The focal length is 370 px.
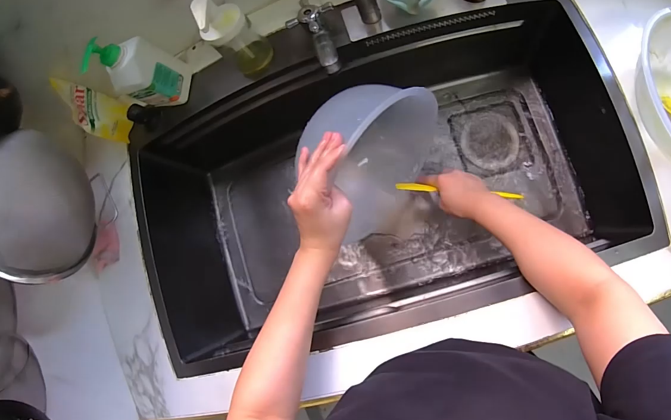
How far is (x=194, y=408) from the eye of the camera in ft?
1.614

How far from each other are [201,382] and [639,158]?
0.708 meters

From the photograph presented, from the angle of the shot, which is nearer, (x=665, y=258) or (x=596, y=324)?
(x=596, y=324)

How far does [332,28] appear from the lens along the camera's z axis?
1.599 ft

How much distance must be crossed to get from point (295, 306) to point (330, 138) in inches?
7.25

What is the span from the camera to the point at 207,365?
49.0cm

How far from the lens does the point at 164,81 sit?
0.483 meters

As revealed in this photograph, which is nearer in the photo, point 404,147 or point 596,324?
point 596,324

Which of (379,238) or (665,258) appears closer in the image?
(665,258)

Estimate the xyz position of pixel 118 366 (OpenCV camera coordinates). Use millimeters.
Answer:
(-419, 267, 552)

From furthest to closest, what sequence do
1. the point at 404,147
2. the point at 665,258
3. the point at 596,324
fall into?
the point at 404,147, the point at 665,258, the point at 596,324

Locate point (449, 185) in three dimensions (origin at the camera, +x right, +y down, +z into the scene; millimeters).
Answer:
(159, -37, 500)

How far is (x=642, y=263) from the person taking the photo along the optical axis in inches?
13.25

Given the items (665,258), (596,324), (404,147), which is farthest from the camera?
(404,147)

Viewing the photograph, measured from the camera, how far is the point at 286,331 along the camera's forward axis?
14.53 inches

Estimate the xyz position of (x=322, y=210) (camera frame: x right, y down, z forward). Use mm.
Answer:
(-13, 1, 376)

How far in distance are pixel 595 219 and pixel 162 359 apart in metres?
0.782

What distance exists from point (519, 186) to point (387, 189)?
0.233 metres

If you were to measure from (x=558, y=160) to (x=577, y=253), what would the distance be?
335mm

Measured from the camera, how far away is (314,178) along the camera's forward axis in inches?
14.92

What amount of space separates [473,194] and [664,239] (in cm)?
28.1

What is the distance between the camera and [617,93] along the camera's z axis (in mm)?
372

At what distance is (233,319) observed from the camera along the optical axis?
0.674 metres
